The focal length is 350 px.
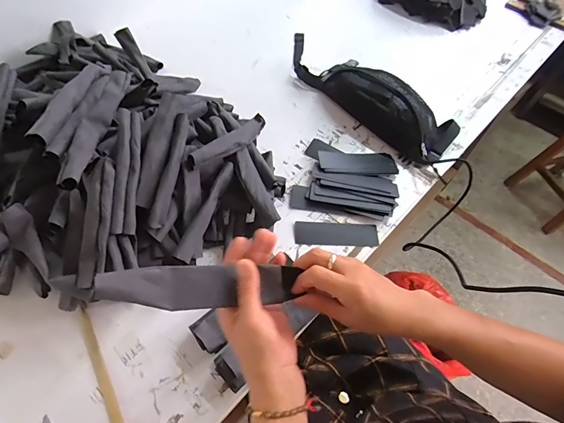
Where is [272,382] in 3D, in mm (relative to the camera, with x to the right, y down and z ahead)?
(-9, 164, 336)

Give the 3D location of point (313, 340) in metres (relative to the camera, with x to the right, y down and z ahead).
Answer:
(0.056, 0.233, 0.631)

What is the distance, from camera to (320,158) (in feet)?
2.34

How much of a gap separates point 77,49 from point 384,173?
29.36 inches

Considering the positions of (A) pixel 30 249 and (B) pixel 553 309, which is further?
(B) pixel 553 309

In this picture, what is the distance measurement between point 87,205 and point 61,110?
148mm

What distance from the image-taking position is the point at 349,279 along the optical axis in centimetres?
35.2

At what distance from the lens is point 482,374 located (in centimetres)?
40.1

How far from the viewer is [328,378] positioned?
22.41 inches

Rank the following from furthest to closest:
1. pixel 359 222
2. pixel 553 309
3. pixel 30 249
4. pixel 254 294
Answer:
1. pixel 553 309
2. pixel 359 222
3. pixel 30 249
4. pixel 254 294

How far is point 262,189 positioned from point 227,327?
284mm

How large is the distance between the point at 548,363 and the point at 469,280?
4.128 ft

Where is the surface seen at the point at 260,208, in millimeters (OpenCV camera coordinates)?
(-37, -4, 579)

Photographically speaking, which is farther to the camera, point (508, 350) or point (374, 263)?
point (374, 263)

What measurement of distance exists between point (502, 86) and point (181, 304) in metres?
0.92

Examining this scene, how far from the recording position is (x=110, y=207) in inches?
19.12

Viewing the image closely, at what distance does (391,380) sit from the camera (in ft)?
1.84

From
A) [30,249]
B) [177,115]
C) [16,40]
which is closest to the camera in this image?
[30,249]

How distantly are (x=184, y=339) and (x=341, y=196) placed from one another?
374 millimetres

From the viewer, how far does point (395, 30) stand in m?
1.05

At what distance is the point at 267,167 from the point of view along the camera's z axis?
2.010 feet

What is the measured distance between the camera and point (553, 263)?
153.3 cm

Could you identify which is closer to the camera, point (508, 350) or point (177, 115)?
point (508, 350)
